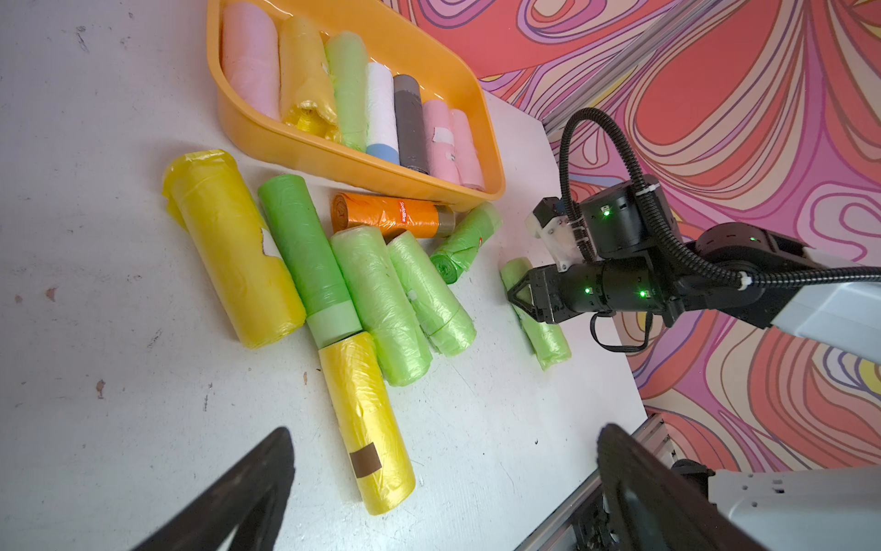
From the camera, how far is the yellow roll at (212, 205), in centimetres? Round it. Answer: 23 cm
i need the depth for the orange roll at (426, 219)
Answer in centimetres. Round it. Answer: 37 cm
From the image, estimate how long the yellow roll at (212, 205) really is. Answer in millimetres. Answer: 142 mm
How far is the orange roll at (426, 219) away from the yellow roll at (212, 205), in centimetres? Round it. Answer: 21 cm
